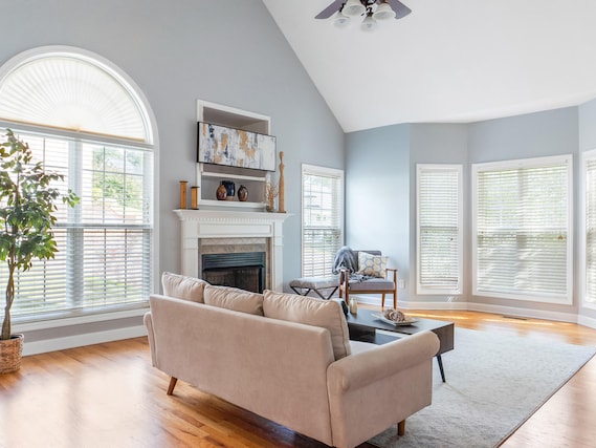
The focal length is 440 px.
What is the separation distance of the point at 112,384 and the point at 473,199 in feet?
18.0

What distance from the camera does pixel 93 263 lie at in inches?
181

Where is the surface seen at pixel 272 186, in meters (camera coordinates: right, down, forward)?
(-0.36, -0.54, 6.32)

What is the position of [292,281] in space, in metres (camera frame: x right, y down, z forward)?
(-0.08, 0.84, 6.40)

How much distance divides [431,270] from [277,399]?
16.1 feet

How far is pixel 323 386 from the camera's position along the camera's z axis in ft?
6.85

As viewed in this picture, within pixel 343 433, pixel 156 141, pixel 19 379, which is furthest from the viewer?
pixel 156 141

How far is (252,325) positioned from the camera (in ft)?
7.82

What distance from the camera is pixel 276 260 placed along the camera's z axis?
6236 mm

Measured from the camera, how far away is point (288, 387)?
2244 mm

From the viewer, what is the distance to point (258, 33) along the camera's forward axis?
6.12 meters

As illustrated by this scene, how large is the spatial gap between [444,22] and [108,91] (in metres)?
3.89

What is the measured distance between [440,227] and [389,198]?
895 mm

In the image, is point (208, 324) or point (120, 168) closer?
point (208, 324)

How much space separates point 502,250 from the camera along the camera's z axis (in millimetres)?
6396

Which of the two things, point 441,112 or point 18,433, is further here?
point 441,112

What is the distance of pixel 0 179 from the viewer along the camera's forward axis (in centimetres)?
363

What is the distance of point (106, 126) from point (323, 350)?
3.78 m

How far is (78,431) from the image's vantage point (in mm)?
2594

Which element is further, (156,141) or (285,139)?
(285,139)

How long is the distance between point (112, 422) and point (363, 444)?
1.54 m

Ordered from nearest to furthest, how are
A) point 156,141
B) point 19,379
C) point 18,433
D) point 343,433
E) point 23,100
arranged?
point 343,433 < point 18,433 < point 19,379 < point 23,100 < point 156,141

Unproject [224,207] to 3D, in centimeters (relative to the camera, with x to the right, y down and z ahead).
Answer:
(-96, -22, 577)
